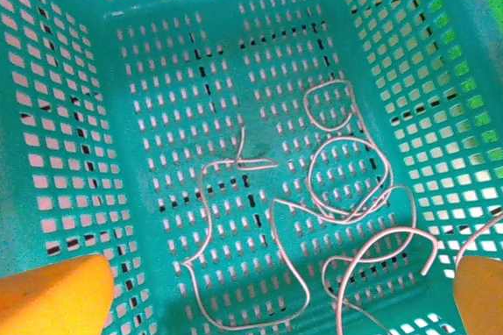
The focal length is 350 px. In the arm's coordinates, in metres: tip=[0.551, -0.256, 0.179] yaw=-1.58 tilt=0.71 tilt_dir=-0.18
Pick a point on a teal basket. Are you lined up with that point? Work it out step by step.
Teal basket: at (60, 109)
Where the gripper would land, going straight down: (247, 244)
Error right in the picture ~ -0.110 m
Error up in the picture ~ 0.075 m
Picture right, in the arm's axes = (cos(yaw), sin(yaw)) = (cos(-1.58), sin(-1.58)) = (-0.009, -1.000)
Picture up, in the arm's axes = (-sin(yaw), cos(yaw)) = (1.000, -0.009)
Move = error right * picture right + error up * picture up = -0.110 * (-0.009, -1.000) + 0.075 * (1.000, -0.009) = (0.076, 0.109) m
New position = tip + move = (0.551, -0.256) + (0.076, 0.109) = (0.627, -0.147) m
Length of the move = sqrt(0.076**2 + 0.109**2) = 0.133 m
Lined up (within 0.02 m)? 0.133 >= 0.02, so no
